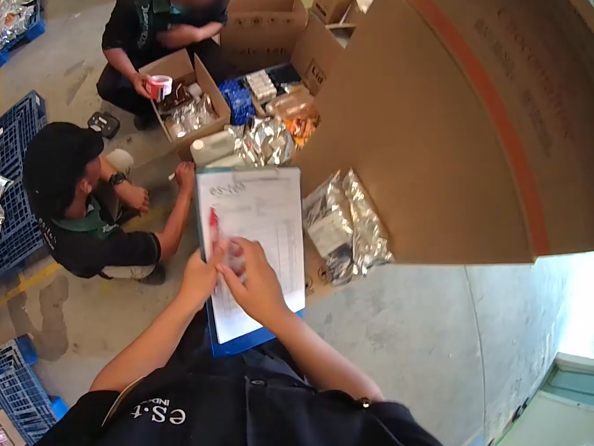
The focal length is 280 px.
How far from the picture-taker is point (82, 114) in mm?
1176

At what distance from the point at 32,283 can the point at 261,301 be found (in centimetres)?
161.7

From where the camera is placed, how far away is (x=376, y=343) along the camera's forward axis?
152.7 centimetres

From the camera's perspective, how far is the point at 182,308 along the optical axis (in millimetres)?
363

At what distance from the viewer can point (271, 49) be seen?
1.334 m

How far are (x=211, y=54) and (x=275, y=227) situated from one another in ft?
4.077

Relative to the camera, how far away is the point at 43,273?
104.0cm

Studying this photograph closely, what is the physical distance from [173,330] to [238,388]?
178 mm

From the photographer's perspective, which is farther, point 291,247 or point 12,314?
point 12,314

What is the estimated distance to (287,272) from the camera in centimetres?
54.4

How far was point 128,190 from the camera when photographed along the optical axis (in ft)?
2.528

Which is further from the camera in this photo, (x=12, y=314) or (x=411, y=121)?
(x=12, y=314)

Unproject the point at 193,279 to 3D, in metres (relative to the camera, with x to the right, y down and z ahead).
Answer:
(-0.157, 0.086, 0.389)

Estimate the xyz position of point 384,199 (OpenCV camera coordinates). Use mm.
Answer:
(219, -59, 661)

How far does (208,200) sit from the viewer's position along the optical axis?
41.0 cm

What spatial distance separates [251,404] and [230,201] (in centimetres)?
31.9

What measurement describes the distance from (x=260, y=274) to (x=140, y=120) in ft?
4.386

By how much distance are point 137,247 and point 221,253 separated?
51.5cm

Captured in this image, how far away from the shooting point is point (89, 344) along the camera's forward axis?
1076 mm

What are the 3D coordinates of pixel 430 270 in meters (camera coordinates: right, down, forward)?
(0.909, 0.308, 1.667)
